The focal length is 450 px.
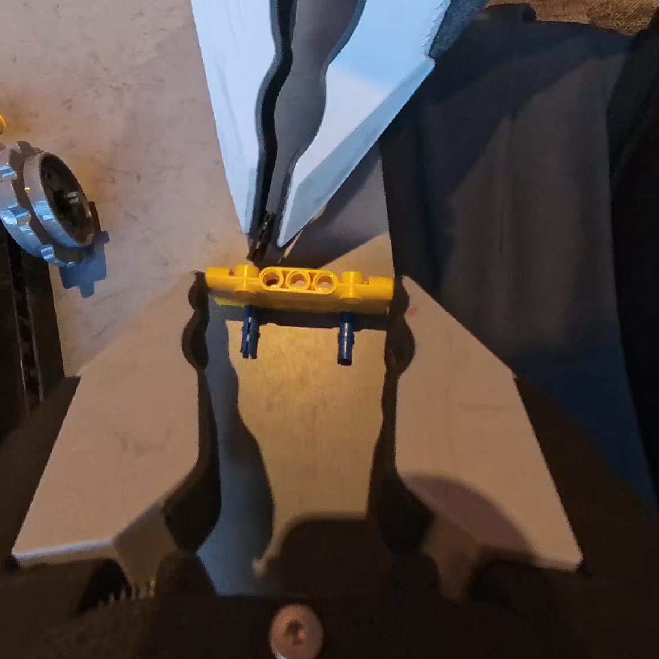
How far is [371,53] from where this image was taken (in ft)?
0.361

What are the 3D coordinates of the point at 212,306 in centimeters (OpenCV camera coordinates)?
(-4.2, -0.8, 15.6)

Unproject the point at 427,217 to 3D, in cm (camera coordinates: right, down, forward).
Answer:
(5.5, -6.5, 26.4)

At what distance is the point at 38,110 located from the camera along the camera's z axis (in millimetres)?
169

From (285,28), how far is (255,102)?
0.020m

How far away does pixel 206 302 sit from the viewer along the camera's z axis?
0.124 m

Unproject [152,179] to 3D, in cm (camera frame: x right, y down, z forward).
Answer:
(-6.8, -5.7, 16.5)

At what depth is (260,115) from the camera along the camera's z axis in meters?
0.119

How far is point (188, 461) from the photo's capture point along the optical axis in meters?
0.073

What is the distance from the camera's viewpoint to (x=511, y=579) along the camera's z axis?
0.061 meters

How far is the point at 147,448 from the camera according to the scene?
75mm

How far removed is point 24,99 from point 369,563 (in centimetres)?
21.3

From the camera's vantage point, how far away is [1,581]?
5.6 cm

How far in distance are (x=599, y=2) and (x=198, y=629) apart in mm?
1361

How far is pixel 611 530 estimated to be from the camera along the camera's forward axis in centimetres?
6.8
